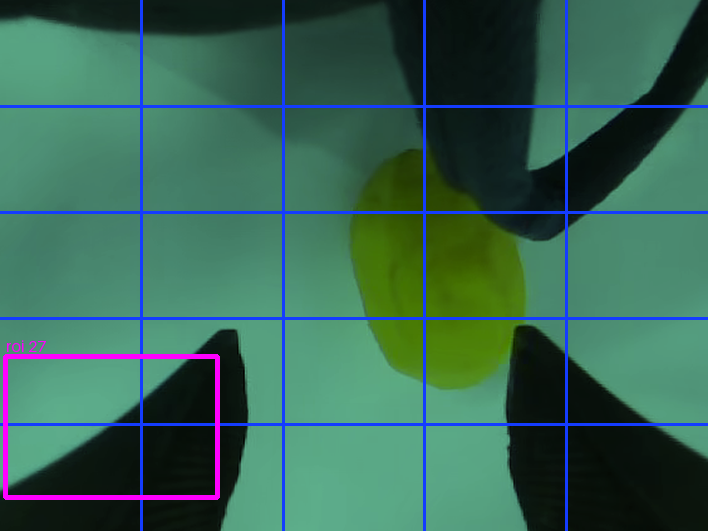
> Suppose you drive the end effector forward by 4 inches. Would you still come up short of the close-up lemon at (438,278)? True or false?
false
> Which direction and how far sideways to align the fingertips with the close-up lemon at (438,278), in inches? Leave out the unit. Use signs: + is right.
+0.8
